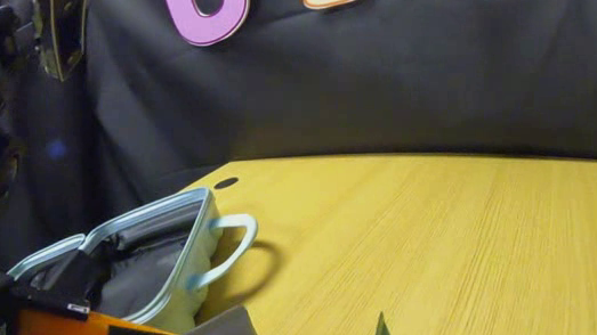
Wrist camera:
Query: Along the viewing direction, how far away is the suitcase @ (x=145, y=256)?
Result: 550 mm from the camera.
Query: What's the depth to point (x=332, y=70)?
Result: Estimated at 699 mm.
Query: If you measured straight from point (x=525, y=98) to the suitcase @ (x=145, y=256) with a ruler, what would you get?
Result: Estimated: 690 mm.
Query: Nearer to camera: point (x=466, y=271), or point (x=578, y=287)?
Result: Should be point (x=578, y=287).
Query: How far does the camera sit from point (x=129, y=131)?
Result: Point (x=129, y=131) sits about 1127 mm away.
